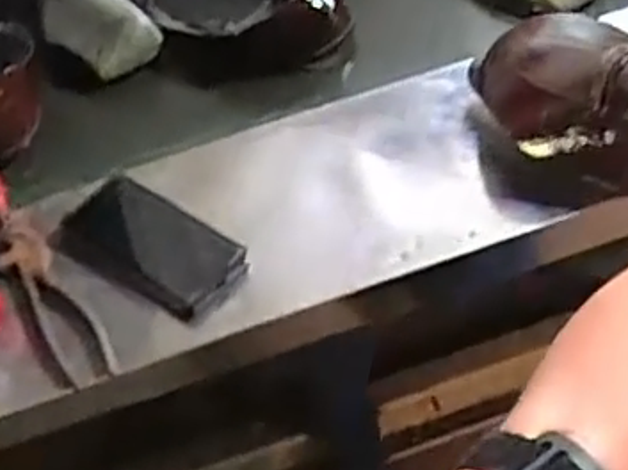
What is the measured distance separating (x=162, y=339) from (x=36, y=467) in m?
0.381

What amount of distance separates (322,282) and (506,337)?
49.3 centimetres

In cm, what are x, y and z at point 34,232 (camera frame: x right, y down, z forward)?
(-26.1, -0.2, 98.9)

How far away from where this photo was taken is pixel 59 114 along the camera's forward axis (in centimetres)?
115.2

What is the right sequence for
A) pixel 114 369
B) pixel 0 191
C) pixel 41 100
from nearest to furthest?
1. pixel 114 369
2. pixel 0 191
3. pixel 41 100

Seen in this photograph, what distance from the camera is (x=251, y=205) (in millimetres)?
951

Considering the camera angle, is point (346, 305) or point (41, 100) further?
point (41, 100)

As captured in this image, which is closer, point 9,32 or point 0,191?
point 0,191

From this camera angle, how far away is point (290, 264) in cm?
92.1

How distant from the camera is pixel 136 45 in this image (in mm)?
1130

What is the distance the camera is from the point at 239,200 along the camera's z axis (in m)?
0.958

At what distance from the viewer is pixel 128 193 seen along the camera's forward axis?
3.137 ft

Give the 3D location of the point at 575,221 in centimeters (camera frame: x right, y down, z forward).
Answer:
(22.7, -1.2, 90.4)

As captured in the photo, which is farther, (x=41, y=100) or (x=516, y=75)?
(x=41, y=100)

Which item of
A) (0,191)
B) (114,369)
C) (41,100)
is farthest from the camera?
(41,100)

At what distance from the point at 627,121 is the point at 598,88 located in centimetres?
4.4

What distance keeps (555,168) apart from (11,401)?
50.6cm

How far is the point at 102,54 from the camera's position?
3.704 ft

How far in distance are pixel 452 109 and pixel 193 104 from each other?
290mm

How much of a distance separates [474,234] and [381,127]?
0.494ft

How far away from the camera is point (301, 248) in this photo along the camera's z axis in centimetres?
93.0

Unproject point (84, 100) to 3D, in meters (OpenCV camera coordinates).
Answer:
(-0.249, -0.146, 1.149)

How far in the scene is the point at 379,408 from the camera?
4.539 ft
